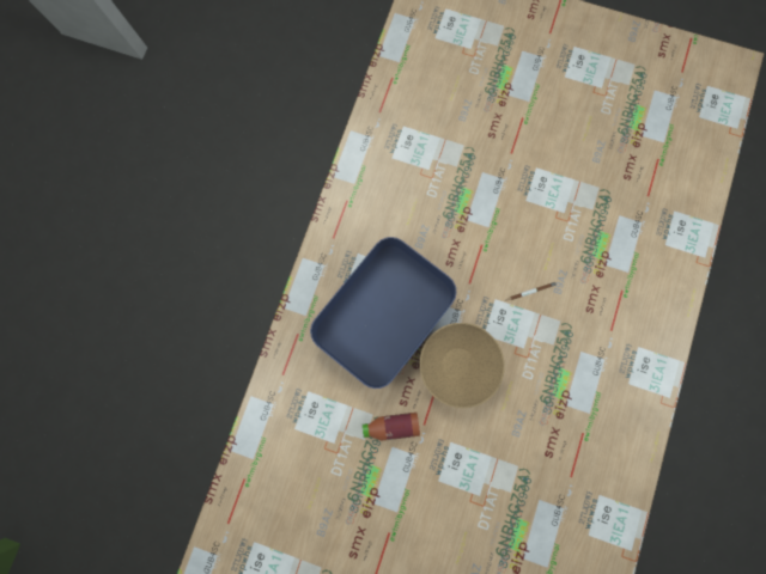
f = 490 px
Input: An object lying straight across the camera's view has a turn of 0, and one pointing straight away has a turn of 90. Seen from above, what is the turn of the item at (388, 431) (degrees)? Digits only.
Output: 7
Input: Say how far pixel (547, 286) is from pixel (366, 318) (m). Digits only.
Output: 0.427
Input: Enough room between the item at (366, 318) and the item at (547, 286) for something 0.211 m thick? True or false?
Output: false
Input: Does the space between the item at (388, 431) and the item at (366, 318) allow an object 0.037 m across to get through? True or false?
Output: true
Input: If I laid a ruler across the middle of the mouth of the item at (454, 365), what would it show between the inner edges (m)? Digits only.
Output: 0.177
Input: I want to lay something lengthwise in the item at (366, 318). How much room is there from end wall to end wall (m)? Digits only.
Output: 0.293
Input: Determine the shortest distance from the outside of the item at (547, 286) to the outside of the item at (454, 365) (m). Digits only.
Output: 0.107
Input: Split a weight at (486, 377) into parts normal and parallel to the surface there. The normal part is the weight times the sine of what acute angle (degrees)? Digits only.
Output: 44
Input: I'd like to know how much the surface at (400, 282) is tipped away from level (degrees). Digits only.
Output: 0
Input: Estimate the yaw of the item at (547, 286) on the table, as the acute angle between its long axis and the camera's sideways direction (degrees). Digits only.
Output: 18
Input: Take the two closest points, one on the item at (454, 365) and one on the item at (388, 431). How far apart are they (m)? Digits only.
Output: 0.057
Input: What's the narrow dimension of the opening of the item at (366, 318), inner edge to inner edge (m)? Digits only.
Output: 0.209
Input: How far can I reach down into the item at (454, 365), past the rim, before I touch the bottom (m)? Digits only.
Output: 0.059
